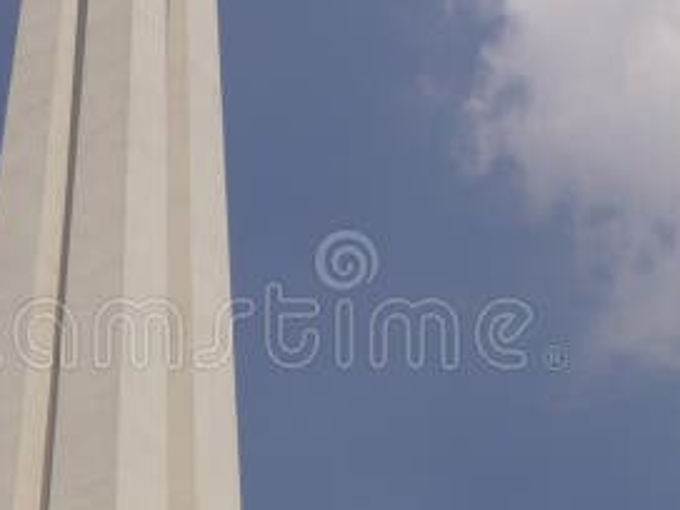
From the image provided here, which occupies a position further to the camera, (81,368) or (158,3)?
(158,3)

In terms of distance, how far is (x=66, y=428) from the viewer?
17074 mm

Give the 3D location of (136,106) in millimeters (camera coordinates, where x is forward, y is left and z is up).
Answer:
(19470, 2686, 1953)

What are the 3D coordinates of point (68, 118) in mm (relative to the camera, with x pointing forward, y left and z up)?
(20334, 3742, 1879)

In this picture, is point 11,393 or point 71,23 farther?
point 71,23

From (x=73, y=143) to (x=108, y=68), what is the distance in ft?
3.73

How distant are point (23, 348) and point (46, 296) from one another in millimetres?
834

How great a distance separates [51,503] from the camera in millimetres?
16649

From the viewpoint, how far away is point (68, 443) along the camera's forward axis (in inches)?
665

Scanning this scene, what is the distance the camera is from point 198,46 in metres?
21.4

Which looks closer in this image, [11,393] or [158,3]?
[11,393]

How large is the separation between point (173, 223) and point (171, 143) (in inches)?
53.7

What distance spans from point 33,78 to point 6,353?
4.33 m

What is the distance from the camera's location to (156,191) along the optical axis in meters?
19.3

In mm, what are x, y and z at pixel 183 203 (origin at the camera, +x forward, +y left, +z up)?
(19761, 2092, 683)

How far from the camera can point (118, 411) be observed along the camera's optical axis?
661 inches

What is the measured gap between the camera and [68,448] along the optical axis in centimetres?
1686

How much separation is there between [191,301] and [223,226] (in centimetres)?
163

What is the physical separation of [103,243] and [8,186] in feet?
6.83

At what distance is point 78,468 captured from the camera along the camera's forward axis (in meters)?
16.6

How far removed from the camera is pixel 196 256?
62.9 feet
